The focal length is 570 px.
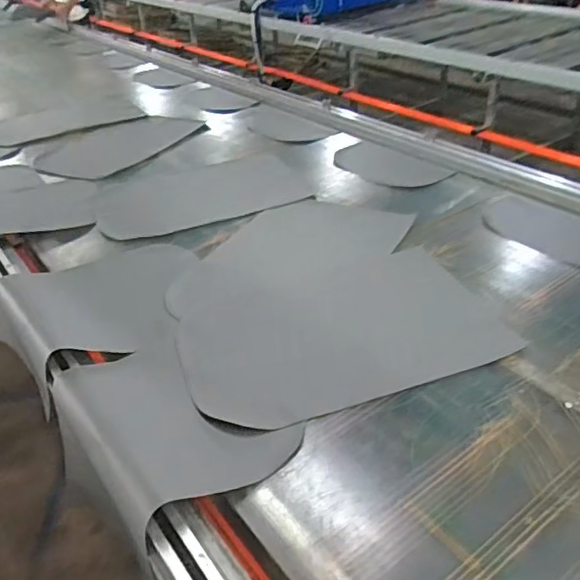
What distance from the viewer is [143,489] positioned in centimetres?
84.2

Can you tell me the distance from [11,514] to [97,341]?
950 millimetres

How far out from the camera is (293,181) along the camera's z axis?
1.778 metres

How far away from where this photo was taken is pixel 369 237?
4.776 feet

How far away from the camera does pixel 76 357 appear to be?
1.117 m

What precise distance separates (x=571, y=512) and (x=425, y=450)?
22.7 centimetres

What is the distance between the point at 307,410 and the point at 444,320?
1.182 feet

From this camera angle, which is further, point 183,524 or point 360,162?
point 360,162

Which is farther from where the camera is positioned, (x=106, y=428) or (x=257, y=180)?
(x=257, y=180)

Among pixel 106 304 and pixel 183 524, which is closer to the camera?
pixel 183 524

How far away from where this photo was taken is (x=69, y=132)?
7.438ft

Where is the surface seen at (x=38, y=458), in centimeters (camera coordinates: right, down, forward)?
(-82.6, 55.4, 185.9)

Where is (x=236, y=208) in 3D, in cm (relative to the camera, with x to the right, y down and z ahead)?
(-15.5, -23.4, 163.8)

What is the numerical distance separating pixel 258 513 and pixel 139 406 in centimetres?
31.3

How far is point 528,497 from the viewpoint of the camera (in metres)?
0.837

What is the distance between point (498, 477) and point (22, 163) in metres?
1.871

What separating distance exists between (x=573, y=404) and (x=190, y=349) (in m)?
0.716

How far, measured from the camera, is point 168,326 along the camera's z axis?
1202 millimetres

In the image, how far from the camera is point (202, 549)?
77.6cm

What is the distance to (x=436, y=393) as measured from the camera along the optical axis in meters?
1.033

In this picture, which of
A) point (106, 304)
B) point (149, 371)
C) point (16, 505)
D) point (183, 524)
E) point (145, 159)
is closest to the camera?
point (183, 524)

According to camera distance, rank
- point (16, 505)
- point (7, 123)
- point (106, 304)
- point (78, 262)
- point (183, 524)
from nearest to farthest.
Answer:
point (183, 524)
point (106, 304)
point (78, 262)
point (16, 505)
point (7, 123)

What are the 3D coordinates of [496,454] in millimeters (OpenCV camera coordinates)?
(335, 266, 914)
